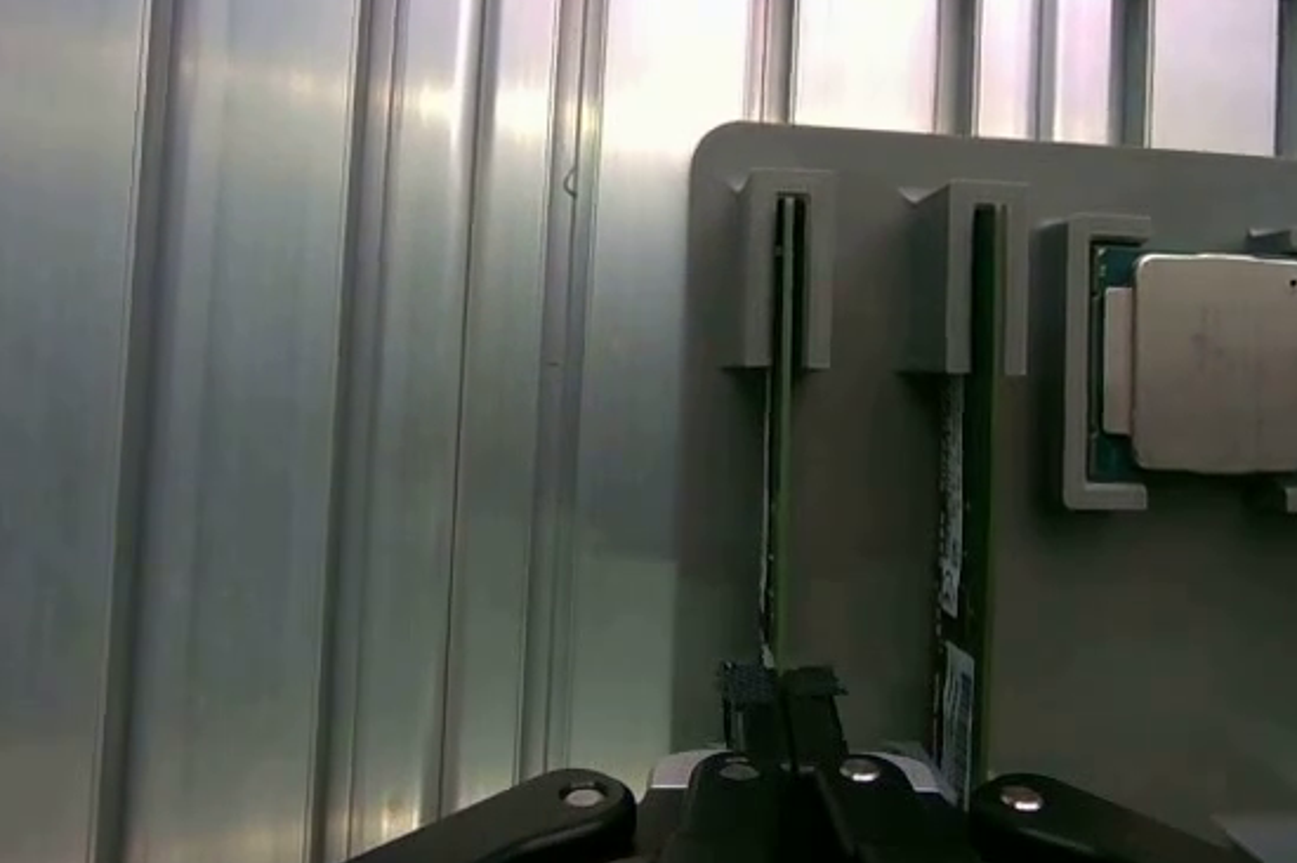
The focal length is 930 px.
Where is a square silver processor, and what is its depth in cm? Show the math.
Position in the image: (1215, 383)
Opposite edges: (1218, 255), (1218, 472)
Size in pixels = 472 - 255 = 217 px
Physical size ≈ 4.3 cm
Distance from the camera = focal length * physical size / size in pixels = 930 * 4.3 / 217 = 18.4 cm
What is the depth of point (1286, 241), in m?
0.188
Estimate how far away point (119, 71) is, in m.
0.180
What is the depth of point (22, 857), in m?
0.174
